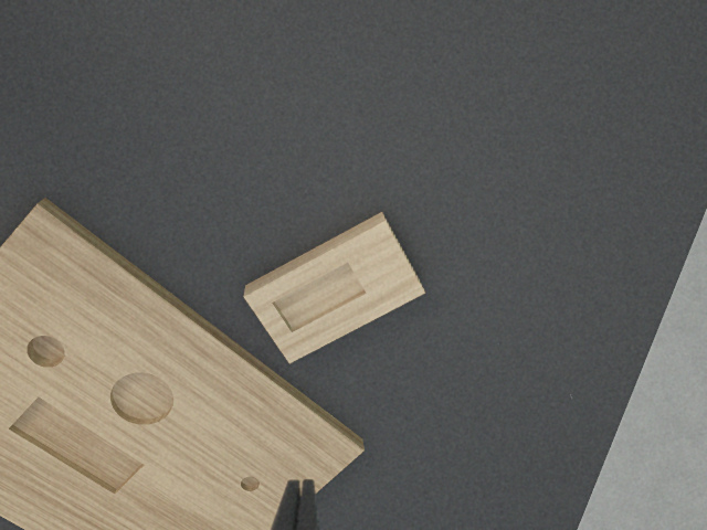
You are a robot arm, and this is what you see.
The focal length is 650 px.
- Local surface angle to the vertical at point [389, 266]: 90°
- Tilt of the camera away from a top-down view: 23°
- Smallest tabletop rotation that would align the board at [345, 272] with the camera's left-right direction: 28°
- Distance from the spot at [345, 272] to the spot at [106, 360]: 5 in
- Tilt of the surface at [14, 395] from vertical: 90°
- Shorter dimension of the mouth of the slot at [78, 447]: 1 in
